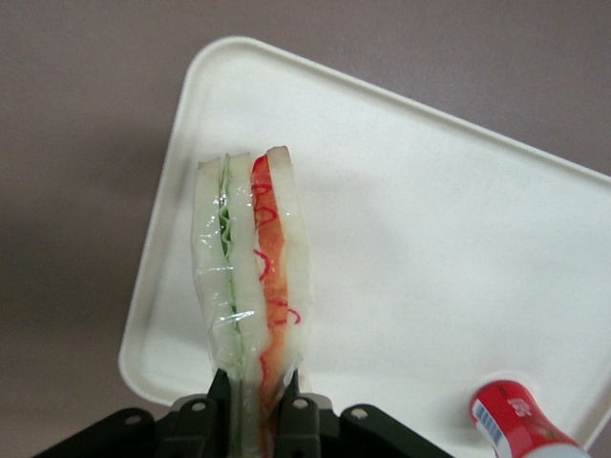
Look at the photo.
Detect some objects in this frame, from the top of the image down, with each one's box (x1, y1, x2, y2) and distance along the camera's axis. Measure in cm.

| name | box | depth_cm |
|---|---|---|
| white tray | [120, 38, 611, 458] | 26.9 |
| red bottle | [470, 381, 589, 458] | 27.1 |

